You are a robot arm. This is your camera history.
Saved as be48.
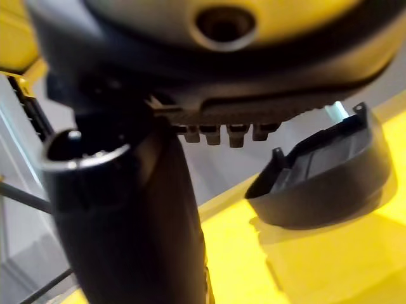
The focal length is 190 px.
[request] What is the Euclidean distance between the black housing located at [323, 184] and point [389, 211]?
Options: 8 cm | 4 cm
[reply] 4 cm
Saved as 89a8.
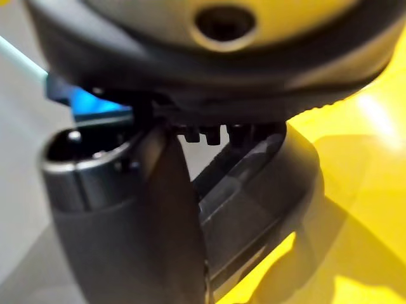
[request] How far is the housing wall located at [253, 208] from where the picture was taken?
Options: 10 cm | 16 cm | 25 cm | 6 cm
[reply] 10 cm
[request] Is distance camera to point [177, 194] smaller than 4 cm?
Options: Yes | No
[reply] No
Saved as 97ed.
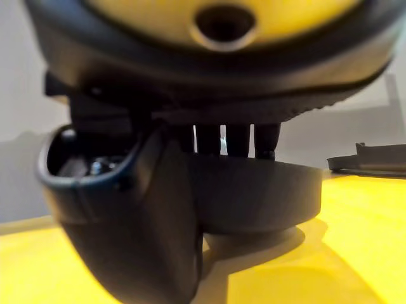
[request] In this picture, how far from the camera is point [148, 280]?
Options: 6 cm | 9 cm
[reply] 6 cm
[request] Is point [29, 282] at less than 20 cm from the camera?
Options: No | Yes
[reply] Yes
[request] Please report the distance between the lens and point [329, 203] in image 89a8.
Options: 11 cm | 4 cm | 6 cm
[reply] 11 cm
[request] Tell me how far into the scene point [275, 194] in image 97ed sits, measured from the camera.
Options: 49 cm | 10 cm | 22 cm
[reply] 10 cm
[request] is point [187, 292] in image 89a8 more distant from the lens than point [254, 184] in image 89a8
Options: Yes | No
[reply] No
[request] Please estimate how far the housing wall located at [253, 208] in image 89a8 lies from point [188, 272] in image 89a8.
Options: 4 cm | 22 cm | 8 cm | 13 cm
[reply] 4 cm
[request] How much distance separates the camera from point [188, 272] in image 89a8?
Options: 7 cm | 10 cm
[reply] 7 cm
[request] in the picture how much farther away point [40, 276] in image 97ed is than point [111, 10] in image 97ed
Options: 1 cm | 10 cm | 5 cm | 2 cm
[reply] 10 cm
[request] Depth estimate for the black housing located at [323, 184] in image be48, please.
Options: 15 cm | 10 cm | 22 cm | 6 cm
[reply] 15 cm
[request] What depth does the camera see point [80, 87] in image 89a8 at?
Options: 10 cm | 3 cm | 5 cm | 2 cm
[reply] 5 cm
